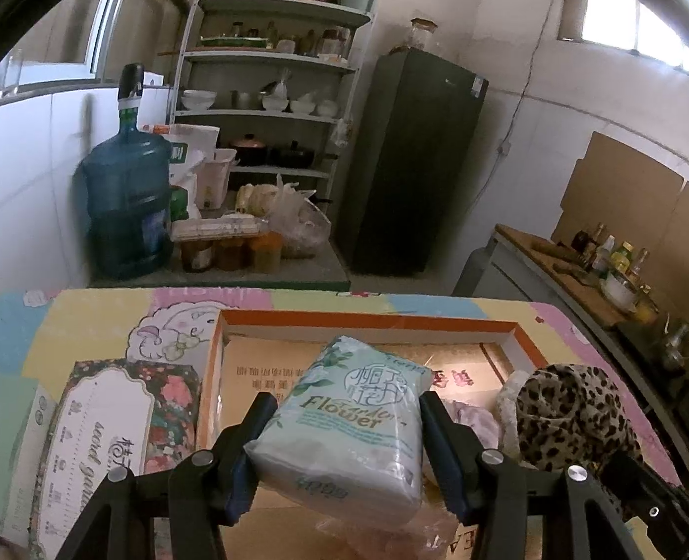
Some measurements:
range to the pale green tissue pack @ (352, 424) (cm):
8.7
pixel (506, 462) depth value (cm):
6.4
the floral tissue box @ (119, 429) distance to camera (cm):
9.4
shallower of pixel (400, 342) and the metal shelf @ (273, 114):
pixel (400, 342)
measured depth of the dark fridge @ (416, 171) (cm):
170.2
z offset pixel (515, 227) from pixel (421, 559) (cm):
147.6
